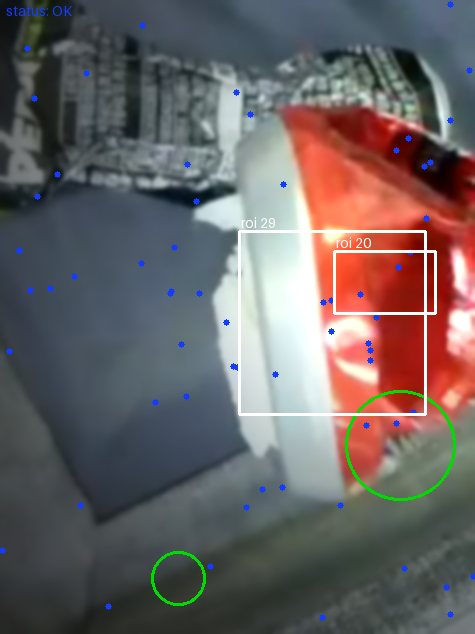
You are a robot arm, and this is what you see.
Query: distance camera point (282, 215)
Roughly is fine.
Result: About 4 in
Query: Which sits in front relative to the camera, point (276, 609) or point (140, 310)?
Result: Point (276, 609)
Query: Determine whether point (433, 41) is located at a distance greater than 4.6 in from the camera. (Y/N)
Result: Y
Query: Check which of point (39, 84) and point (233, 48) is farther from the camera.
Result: Point (233, 48)
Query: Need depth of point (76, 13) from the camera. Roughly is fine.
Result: About 7 in
